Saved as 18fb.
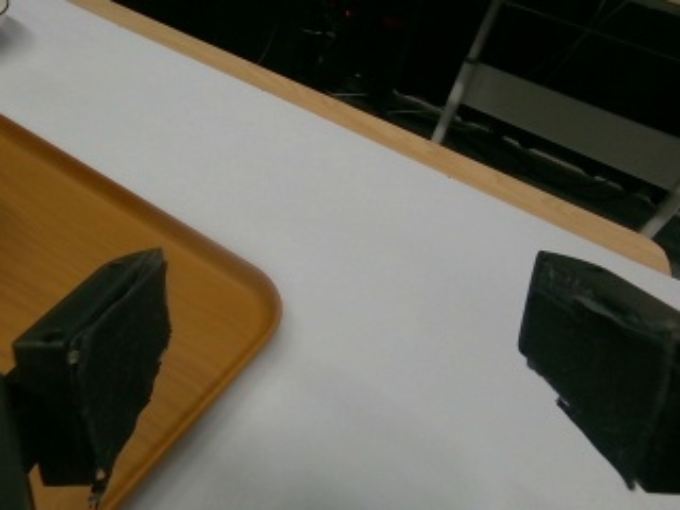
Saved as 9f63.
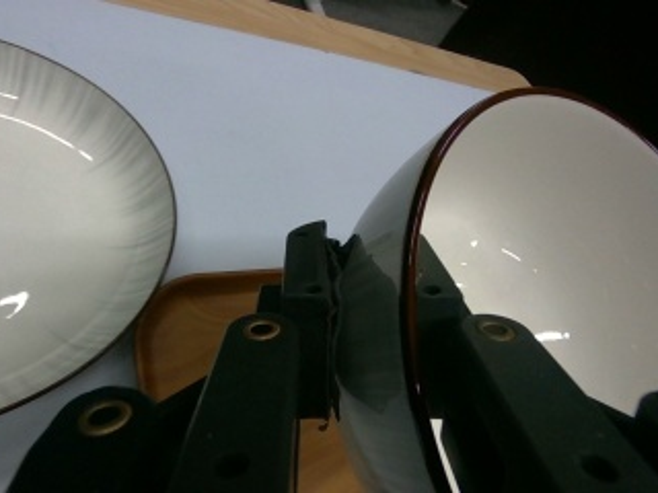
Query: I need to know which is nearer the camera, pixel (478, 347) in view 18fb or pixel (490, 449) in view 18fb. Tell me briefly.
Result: Pixel (490, 449) in view 18fb is closer.
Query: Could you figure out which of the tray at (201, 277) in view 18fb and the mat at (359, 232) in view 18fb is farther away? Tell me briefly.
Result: I think the mat.
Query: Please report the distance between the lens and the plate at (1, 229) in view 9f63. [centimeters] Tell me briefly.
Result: Around 18.3 cm.
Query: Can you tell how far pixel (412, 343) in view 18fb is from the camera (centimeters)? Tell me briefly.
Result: Close to 25.6 cm.
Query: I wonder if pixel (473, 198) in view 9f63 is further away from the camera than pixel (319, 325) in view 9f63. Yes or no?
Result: yes
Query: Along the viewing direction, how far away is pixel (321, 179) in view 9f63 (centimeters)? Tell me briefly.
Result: Roughly 30.4 cm.
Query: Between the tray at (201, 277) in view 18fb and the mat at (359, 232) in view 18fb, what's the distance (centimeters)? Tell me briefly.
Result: About 11.8 cm, straight-line.
